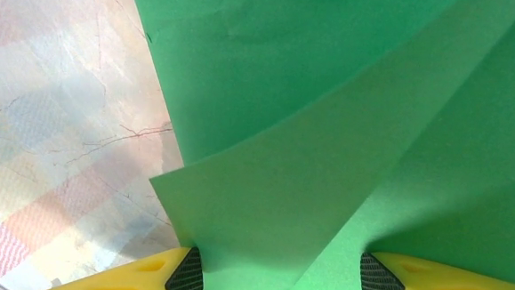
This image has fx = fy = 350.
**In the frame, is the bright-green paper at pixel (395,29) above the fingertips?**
yes

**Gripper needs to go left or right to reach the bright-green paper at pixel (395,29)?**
right

